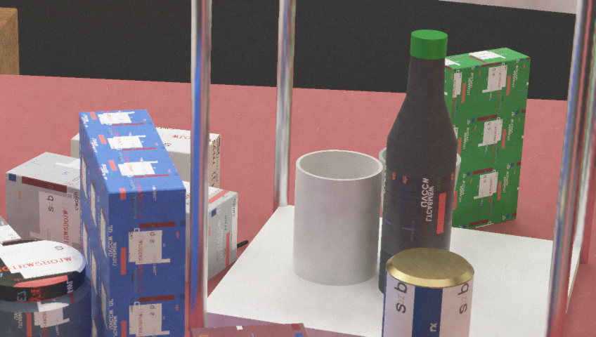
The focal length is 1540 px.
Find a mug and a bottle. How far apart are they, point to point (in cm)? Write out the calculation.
Mug: at (337, 217), depth ≈ 132.8 cm
Bottle: at (419, 158), depth ≈ 127.8 cm
Gap in the image plane ≈ 8.5 cm
Depth gap = 132.8 - 127.8 = 5.0 cm
Total distance = √(gap in the image plane² + depth gap²) = √(8.5² + 5.0²) = 9.9 cm
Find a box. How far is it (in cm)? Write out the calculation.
Location: (487, 133)
Edge pixels: (484, 225), (487, 50)
Size in pixels = √((487 - 484)² + (225 - 50)²) = 175 px
Physical size ≈ 17.5 cm
Distance = focal length × physical size / size in pixels = 1540 × 17.5 / 175 = 154.0 cm
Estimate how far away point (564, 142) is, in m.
1.156
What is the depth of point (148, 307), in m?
1.086
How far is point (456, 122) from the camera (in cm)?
147.0
